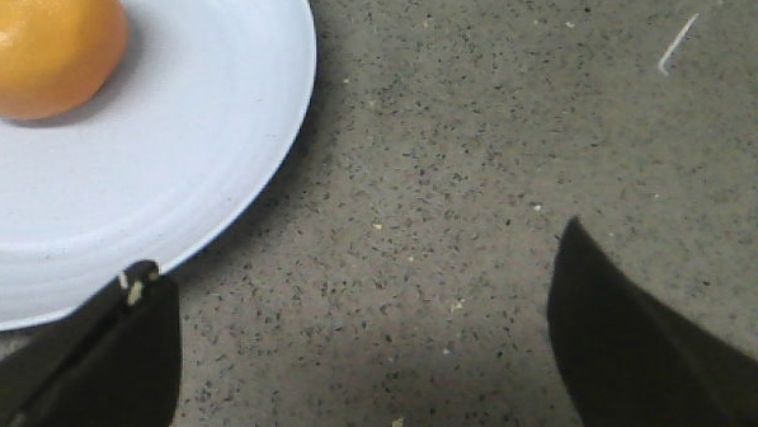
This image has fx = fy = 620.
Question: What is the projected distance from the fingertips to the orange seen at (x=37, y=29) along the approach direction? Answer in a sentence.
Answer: The forward distance from the fingertips along the gripper's pointing direction to the orange seen at (x=37, y=29) is 13.7 cm.

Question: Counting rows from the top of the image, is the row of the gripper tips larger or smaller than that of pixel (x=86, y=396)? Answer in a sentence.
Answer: The row number is smaller for the gripper tips.

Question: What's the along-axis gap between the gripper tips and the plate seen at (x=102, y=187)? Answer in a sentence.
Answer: The fingertips would draw even with the plate seen at (x=102, y=187) after a forward move of 13.5 cm.

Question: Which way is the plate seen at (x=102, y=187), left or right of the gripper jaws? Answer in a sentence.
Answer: In the photo, the plate seen at (x=102, y=187) is found to the left of the gripper.

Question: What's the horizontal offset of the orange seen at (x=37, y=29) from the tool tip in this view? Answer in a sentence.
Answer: The sideways correction needed to align the end effector with the orange seen at (x=37, y=29) is 12.1 cm left.

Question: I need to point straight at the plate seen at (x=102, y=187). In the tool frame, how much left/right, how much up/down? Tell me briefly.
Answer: You'd move 10.5 cm left and 4.3 cm down.

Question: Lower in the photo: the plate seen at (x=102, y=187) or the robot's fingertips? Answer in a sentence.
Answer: The robot's fingertips are lower in the photo.

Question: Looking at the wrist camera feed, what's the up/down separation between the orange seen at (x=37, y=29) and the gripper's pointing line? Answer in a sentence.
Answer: To line the gripper up with the orange seen at (x=37, y=29) in its own frame, it must move 2.2 cm up.

